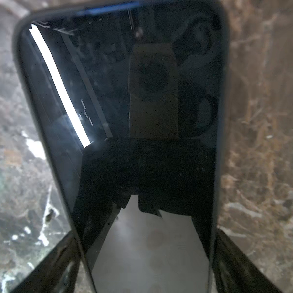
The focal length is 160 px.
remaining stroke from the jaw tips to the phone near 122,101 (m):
0.011
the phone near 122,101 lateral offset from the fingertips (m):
left 0.009
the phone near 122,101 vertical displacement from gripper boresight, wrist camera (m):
up 0.071
